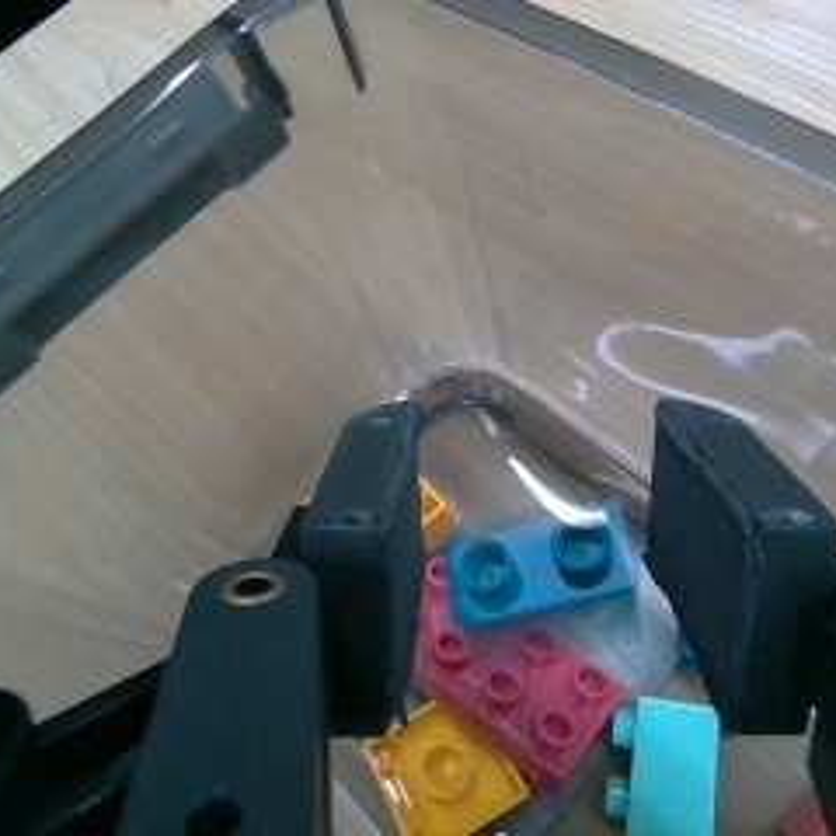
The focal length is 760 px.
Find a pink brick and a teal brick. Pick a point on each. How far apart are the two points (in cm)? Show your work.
Pink brick: pixel (517, 670), depth: about 19.0 cm
Teal brick: pixel (663, 747), depth: about 18.0 cm
Difference across the image: about 3.8 cm
Depth difference = 19.0 - 18.0 = 1.0 cm
Straight-line distance = sqrt(difference across the image^2 + depth difference^2) = sqrt(3.8^2 + 1.0^2) = 3.9 cm
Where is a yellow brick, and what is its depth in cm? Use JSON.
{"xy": [444, 768], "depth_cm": 19.0}
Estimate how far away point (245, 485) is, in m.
0.253
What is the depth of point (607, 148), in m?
0.290
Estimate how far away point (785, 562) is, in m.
0.069
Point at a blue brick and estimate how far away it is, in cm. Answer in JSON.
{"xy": [541, 566], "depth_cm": 20.0}
